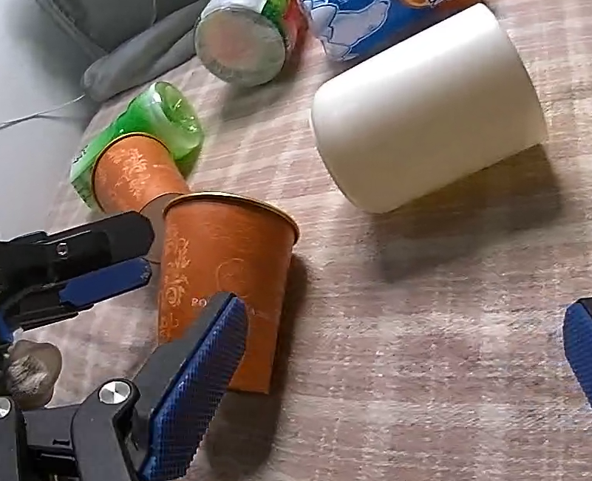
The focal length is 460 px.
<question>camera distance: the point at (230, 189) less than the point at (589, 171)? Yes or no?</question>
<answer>No.</answer>
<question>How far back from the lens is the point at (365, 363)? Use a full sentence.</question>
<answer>The camera sees the point at (365, 363) at a depth of 198 millimeters.</answer>
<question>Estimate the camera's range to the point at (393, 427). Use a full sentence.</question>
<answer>Along the camera's viewing axis, the point at (393, 427) is 176 millimeters out.</answer>
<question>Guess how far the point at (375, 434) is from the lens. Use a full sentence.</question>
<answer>The image puts the point at (375, 434) at a depth of 179 millimeters.</answer>
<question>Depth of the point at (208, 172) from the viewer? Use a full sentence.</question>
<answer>Looking through the camera, the point at (208, 172) is about 352 millimeters away.</answer>
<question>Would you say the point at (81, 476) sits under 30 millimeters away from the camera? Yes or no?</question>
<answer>No.</answer>
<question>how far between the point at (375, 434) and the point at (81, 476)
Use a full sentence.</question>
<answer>The estimated distance from the point at (81, 476) to the point at (375, 434) is 141 millimeters.</answer>
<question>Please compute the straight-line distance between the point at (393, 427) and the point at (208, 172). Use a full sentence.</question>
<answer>distance from the point at (393, 427) to the point at (208, 172) is roughly 244 millimeters</answer>
